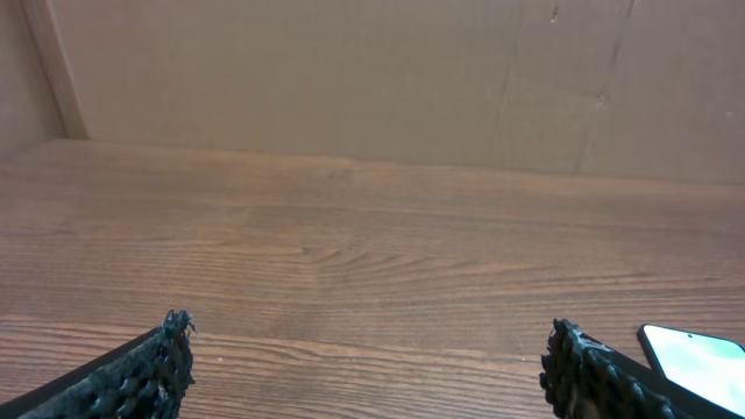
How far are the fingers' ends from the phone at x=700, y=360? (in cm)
Distance is 33.5 centimeters.

